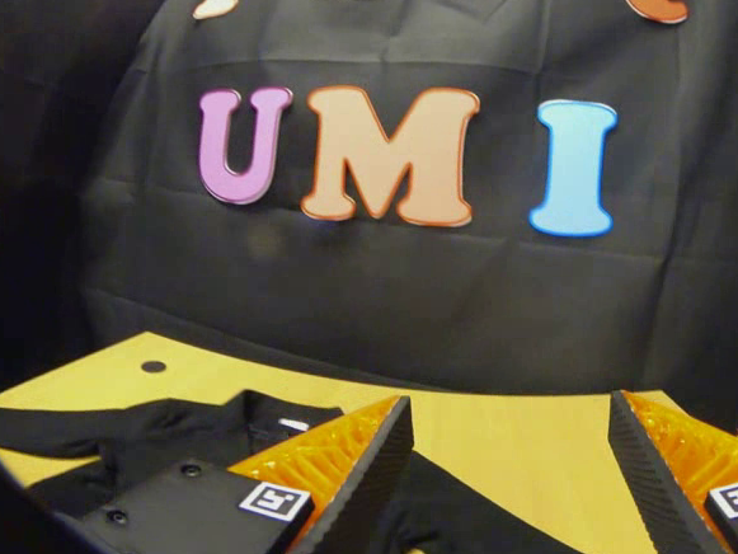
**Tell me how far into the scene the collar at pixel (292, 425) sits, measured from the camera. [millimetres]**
591

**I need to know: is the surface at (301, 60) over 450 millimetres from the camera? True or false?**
true

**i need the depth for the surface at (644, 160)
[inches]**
26.3

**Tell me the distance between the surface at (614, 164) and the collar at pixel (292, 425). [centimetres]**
78.9

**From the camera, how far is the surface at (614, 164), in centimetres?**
69.0

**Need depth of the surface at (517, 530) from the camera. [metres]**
0.360

